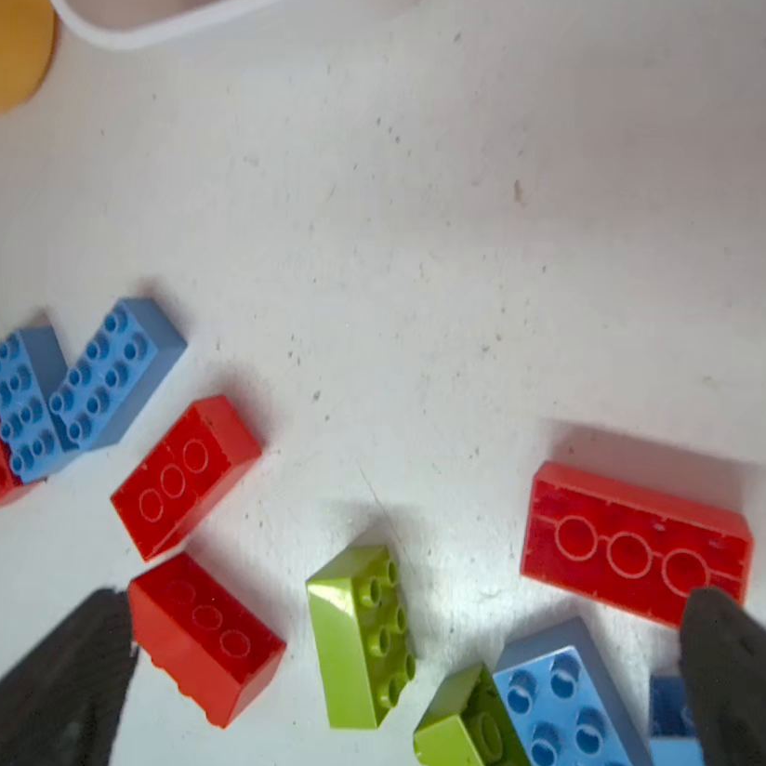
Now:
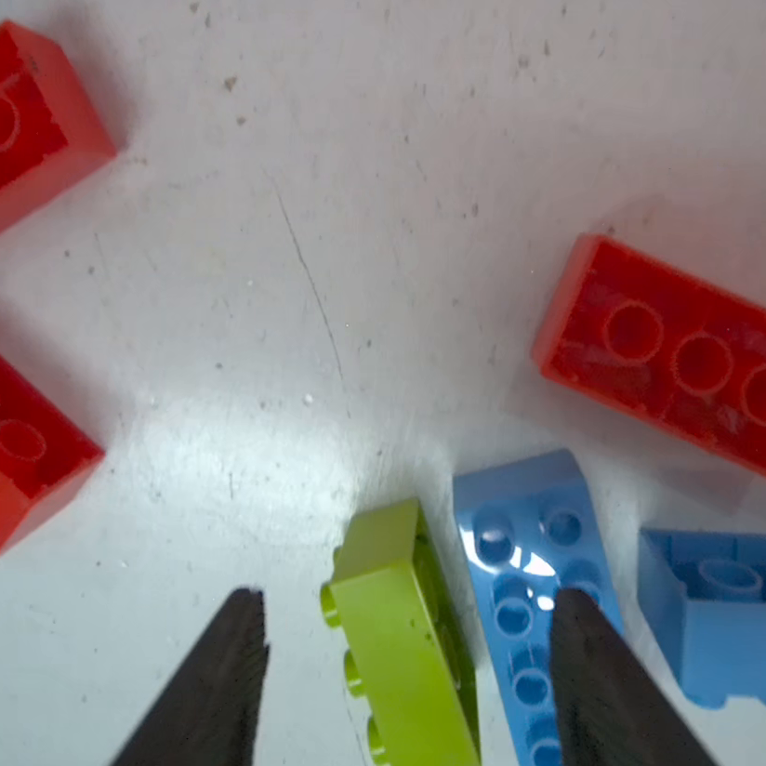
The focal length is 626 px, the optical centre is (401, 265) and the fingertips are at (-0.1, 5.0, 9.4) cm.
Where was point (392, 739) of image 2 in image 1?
out of view
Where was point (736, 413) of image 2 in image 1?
[662, 588]
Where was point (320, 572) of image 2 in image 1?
[415, 723]
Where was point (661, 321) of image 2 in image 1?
[594, 528]
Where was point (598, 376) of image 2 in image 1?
[559, 573]
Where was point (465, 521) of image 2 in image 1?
[507, 680]
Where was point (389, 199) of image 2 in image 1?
[421, 453]
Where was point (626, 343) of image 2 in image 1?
[573, 546]
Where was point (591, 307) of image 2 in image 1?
[544, 524]
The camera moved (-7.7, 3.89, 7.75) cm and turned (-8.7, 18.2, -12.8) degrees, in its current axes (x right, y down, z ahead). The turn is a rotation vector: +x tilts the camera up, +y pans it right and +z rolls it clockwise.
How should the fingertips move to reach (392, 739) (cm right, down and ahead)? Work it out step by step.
Match in image 1: out of view, so can't triangulate
Depth by eye ≈ 13.7 cm
Right of the camera ≈ -0.2 cm
Down from the camera ≈ 9.7 cm
Offset = (right, down, depth) − fingertips = (-0.2, 9.7, 13.7) − (-0.1, 5.0, 9.4) = (-0.1, 4.7, 4.3) cm
Between the fingers? no
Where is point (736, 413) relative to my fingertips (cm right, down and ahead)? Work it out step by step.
Match in image 1: (662, 588)
Lens distortion: small
With the camera's turn undone = (662, 588) rotated by (8.7, -18.2, 12.8) degrees = (384, 484)
Parallax in x = 384 − 736 = -352 px
Pixels from centre = 384 − 401 = -17 px
Depth = (focal length × move right − pixels from centre × move ahead) / parallax = (626 × (-7.7) − (-17) × 7.75) / (-352) = (-4820.2 − (-131.75)) / (-352) = -4688.45 / (-352) = 13.3 cm
Right of the camera = (x − centre x) × depth / focal length = (736 − 401) × 13.3 / 626 = 7.1 cm
Down from the camera = (y − centre y) × depth / focal length = (413 − 265) × 13.3 / 626 = 3.1 cm
Offset = (right, down, depth) − fingertips = (7.1, 3.1, 13.3) − (-0.1, 5.0, 9.4) = (7.2, -1.9, 3.9) cm
Between the fingers? no
